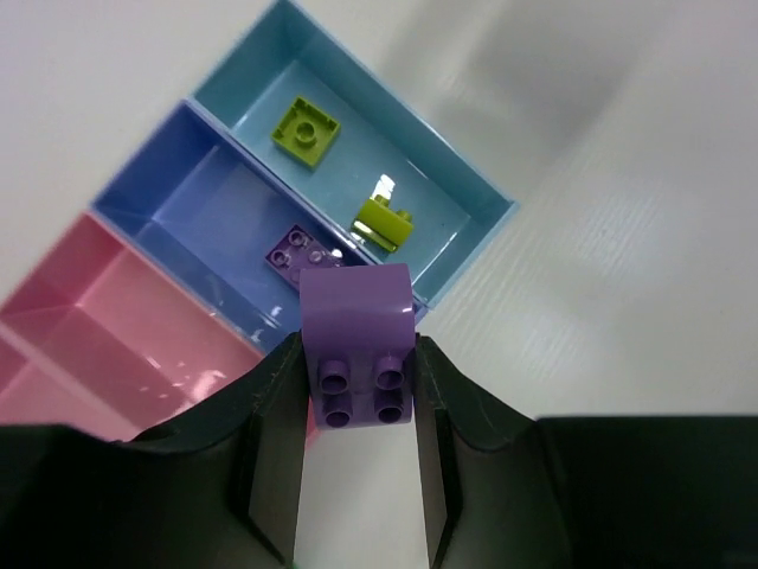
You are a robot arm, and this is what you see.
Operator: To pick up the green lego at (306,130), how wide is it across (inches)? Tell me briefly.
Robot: I'd estimate 1.3 in.
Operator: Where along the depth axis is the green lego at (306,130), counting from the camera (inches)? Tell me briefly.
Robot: Roughly 11.5 in from the viewpoint.
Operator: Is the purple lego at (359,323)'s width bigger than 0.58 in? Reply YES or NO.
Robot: YES.
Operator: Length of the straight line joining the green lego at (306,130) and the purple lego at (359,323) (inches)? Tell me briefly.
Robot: approx 7.9 in
